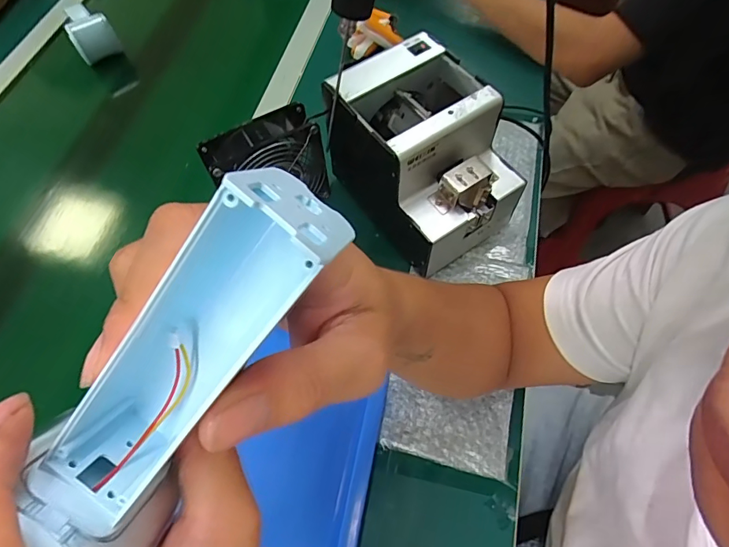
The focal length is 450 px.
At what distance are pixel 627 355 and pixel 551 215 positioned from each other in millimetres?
833

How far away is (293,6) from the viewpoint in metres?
0.888

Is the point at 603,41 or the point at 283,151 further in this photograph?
the point at 603,41

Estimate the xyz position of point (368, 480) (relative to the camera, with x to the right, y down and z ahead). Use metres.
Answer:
(0.003, 0.183, 0.395)

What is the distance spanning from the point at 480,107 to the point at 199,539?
0.386 meters

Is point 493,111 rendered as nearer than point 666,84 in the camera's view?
Yes

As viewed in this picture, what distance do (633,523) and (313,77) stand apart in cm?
62.9

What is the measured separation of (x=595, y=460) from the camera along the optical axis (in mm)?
354

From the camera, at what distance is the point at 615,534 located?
33.3 centimetres

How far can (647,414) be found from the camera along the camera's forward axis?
27.8 cm

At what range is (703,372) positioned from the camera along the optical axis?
0.245m

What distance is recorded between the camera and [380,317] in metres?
0.159

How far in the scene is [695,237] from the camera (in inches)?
10.22

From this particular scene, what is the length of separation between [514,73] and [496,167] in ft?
1.007

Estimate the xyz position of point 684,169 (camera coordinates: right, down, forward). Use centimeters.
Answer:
(59.4, -19.4, 83.2)

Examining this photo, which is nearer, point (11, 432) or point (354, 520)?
point (11, 432)

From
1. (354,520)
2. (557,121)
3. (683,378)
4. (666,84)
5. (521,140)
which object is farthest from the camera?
(557,121)

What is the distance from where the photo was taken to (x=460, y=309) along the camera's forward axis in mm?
305

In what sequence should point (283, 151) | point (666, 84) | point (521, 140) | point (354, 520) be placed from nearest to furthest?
point (354, 520)
point (283, 151)
point (521, 140)
point (666, 84)

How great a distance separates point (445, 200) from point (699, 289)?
0.226m

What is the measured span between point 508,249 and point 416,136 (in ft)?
0.609

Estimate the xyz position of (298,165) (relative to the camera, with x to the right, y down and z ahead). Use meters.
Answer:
(-0.070, -0.114, 0.470)

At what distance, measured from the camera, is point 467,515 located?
382 mm
